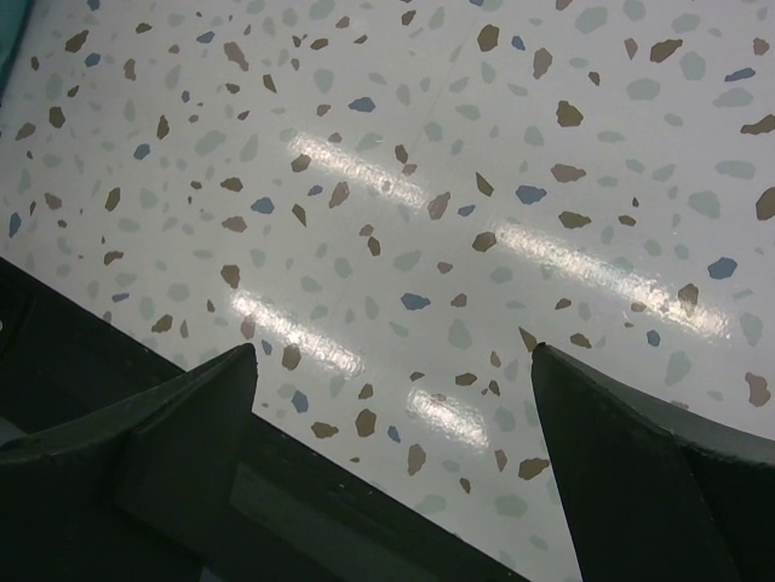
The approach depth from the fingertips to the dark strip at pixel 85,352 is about 4.9 inches.
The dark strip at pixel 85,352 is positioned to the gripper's left.
